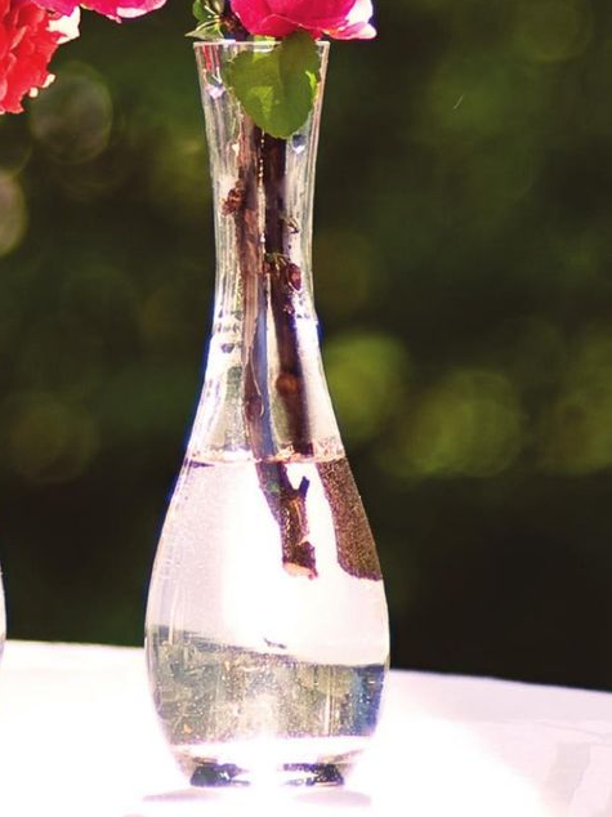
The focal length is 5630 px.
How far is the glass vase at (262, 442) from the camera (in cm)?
149.3
